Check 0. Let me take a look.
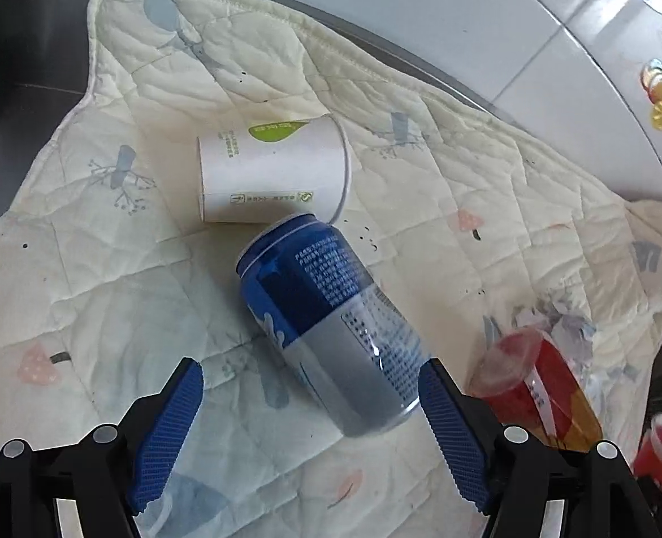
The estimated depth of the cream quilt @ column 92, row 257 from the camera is 16.4 centimetres.
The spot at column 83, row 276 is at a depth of 15.7 centimetres.
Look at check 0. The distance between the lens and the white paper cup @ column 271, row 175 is 18.1 centimetres.
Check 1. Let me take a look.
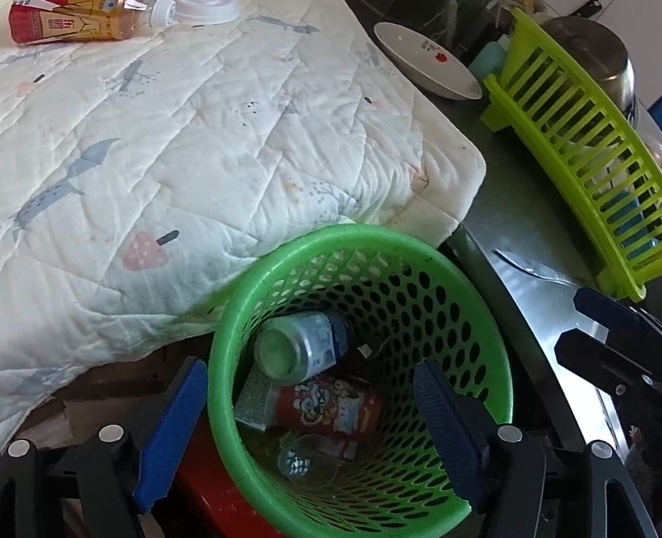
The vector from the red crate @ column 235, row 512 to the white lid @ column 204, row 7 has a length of 61.1 centimetres.
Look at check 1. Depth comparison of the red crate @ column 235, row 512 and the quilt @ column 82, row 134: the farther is the red crate.
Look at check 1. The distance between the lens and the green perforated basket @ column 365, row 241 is 30.1 centimetres.
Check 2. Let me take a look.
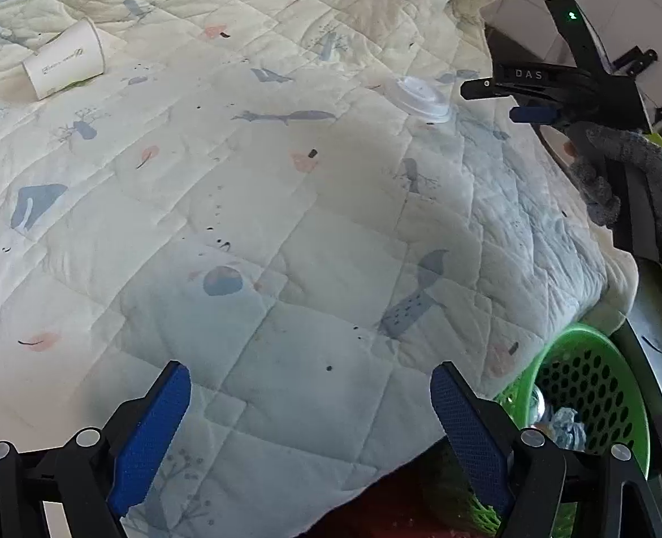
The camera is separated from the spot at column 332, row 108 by 33.3 centimetres.
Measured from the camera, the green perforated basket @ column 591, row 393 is 35.0 centimetres away.
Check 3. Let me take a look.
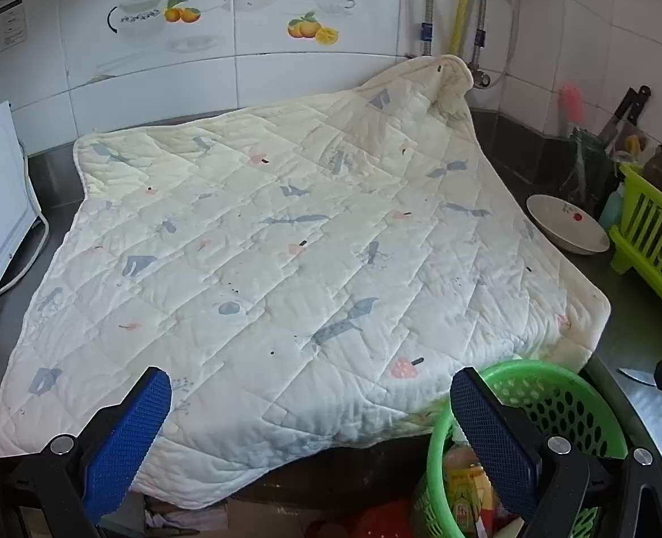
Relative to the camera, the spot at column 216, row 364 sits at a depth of 30.9 centimetres.
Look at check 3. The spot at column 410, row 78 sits 55.5 centimetres from the camera.
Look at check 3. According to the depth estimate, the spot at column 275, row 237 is 46.6 centimetres from the camera.
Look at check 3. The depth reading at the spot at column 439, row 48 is 61.9 centimetres.
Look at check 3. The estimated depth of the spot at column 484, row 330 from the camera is 35.7 centimetres.
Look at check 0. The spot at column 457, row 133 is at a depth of 24.9 centimetres.
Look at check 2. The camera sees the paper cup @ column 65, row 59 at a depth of 21.9 centimetres.
